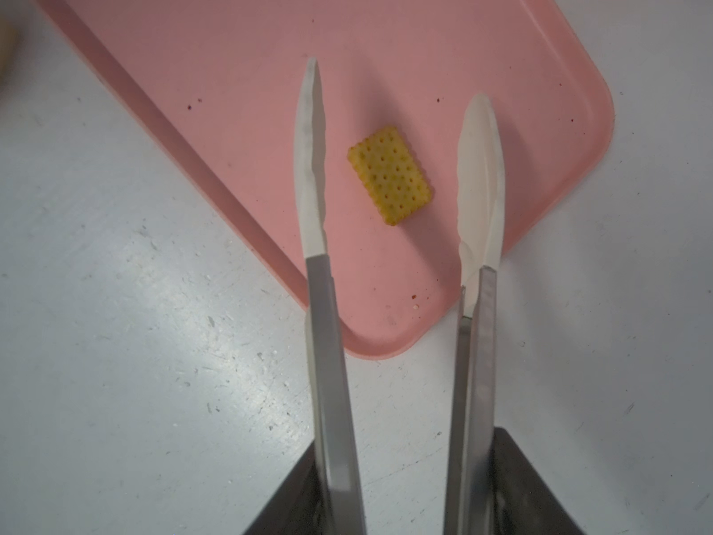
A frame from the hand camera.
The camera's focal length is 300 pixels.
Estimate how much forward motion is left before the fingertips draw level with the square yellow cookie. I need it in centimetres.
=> In the gripper's forward direction, the gap from the tips to the square yellow cookie measures 11.9 cm.
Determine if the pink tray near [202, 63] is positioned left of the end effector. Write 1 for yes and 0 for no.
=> 1
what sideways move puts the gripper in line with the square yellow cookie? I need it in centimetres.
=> The sideways correction needed to align the end effector with the square yellow cookie is 0.8 cm left.
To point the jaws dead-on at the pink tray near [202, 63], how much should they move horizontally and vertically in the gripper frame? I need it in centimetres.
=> The in-plane displacement from the gripper axis to the pink tray near [202, 63] amounts to 11.0 cm left and 11.3 cm up.
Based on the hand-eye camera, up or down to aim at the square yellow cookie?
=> Per the wrist feed, pointing the jaws at the square yellow cookie needs a move up.
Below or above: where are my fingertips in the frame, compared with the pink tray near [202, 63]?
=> In the frame, the fingertips are below the pink tray near [202, 63].
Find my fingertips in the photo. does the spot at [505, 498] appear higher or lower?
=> The spot at [505, 498] is lower in the photo.
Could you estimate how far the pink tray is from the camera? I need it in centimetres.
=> The range from the camera to the pink tray is 16.9 cm.
